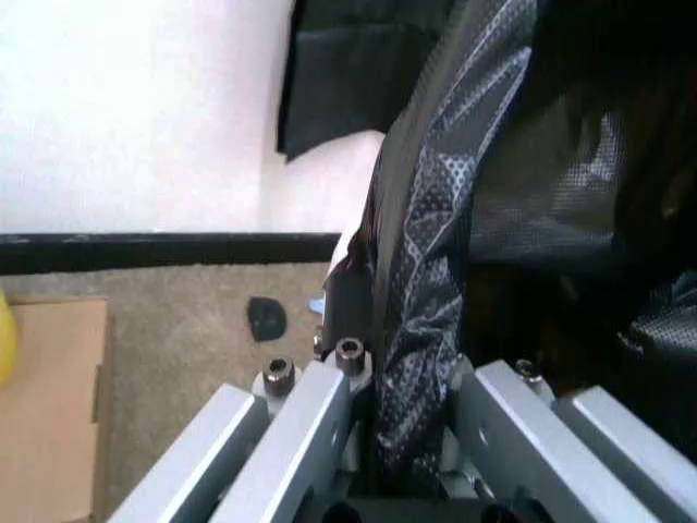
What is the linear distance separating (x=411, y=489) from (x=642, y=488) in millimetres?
47

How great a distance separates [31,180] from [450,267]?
0.51m

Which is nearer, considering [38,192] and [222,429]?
[222,429]

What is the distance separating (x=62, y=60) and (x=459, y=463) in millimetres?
439

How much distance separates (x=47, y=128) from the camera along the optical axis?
0.37 metres

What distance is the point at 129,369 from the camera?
0.45m

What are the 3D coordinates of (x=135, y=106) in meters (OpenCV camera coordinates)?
(-0.236, -0.132, 0.390)

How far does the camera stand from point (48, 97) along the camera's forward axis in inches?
14.07

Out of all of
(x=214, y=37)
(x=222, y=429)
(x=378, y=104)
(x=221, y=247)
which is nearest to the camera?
(x=222, y=429)

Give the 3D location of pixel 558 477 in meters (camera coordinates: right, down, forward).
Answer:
(0.037, 0.028, 0.061)

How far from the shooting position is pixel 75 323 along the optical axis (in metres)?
0.40

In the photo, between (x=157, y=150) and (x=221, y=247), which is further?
(x=221, y=247)

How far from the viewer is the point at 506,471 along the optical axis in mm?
74

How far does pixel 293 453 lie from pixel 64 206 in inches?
20.07

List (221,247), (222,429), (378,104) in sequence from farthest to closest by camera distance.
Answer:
(221,247), (378,104), (222,429)

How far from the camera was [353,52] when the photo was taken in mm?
380

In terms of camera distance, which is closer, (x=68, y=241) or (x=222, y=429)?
(x=222, y=429)

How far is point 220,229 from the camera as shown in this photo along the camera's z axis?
1.791ft

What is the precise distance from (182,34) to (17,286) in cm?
34.2

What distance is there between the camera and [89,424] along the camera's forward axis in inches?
14.13

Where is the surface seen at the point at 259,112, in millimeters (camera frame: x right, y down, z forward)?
(-111, -145, 450)

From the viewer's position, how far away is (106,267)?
0.50 m

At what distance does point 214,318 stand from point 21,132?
10.79 inches
